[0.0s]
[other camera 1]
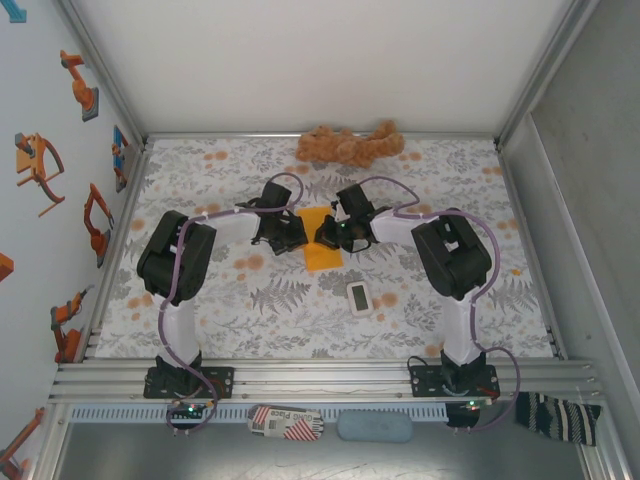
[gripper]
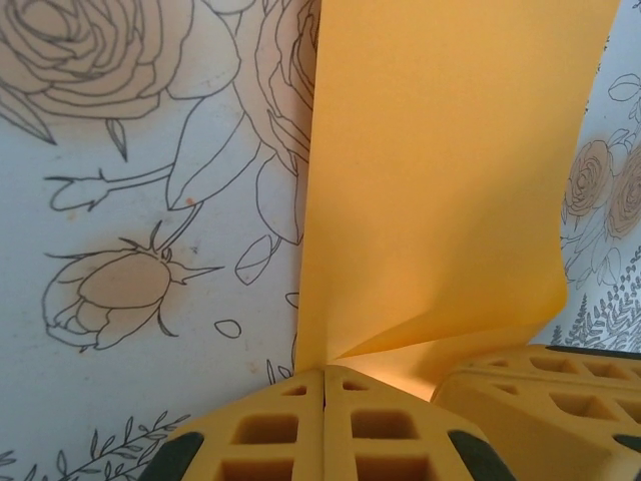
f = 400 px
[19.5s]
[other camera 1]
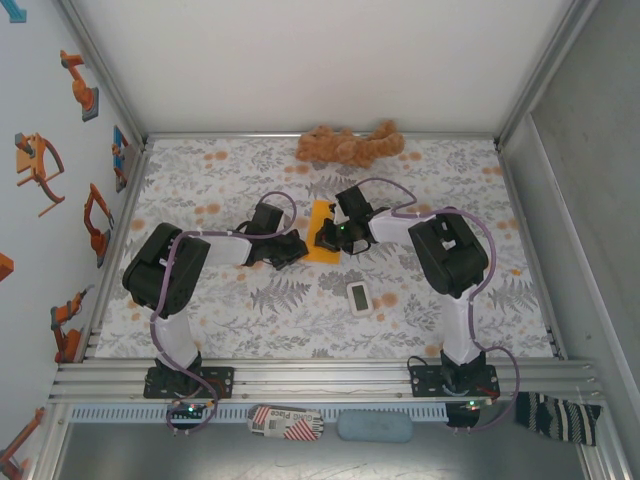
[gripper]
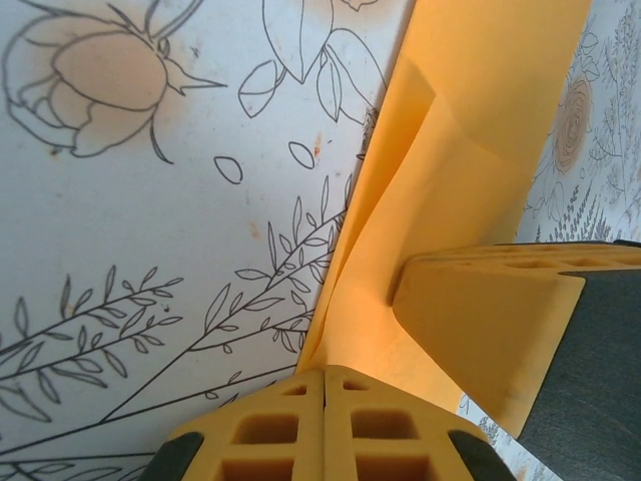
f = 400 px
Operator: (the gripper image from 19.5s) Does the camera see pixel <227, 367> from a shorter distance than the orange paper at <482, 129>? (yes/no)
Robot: yes
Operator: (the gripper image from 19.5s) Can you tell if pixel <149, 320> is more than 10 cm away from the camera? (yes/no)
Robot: no
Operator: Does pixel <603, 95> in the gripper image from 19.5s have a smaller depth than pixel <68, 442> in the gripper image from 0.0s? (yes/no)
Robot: no
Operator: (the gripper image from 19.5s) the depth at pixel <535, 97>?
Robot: 13.5 cm
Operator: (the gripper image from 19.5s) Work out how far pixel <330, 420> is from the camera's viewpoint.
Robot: 6.7 cm
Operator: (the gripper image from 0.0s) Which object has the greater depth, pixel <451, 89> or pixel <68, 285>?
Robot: pixel <451, 89>
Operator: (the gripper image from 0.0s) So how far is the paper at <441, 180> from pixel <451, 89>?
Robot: 2.0 cm
